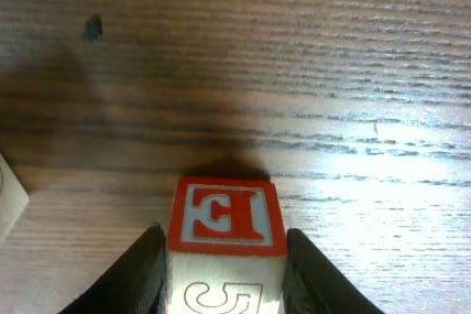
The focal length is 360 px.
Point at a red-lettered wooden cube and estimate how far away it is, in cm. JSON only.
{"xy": [227, 241], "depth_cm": 8.3}
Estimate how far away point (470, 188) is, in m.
0.116
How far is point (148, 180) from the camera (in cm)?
10.9
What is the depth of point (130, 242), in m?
0.121
